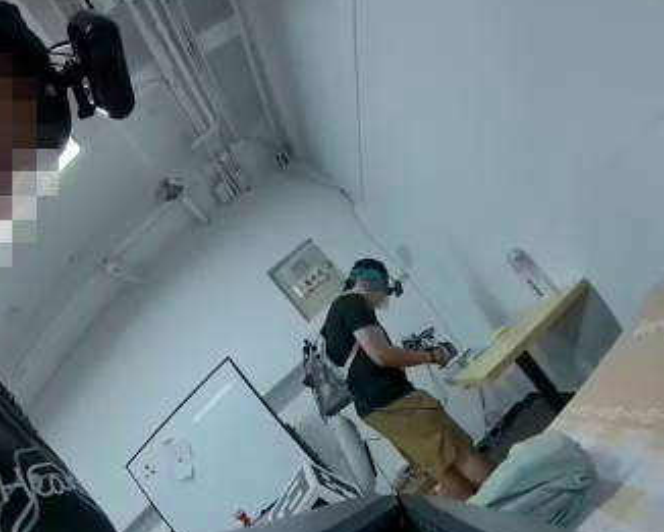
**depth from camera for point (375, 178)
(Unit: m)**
Roughly 2.07 m from the viewpoint.

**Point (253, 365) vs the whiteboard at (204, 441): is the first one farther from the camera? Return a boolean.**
True

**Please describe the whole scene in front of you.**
The view is tilted, showing a plain room with pale walls and pipes running along the ceiling. Someone with a backpack and head-mounted gear is using their hands at a table, with a whiteboard behind them and some bedding at the lower right. Part of another person, with the face pixelated, is at the upper left edge.

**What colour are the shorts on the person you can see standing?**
They are a tan or mustard brown.

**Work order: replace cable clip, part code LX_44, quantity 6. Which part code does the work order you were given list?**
The part code is LX_44.

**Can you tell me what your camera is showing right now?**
A tilted view of a white-walled room where a person wearing head-mounted gear stands working at a table.

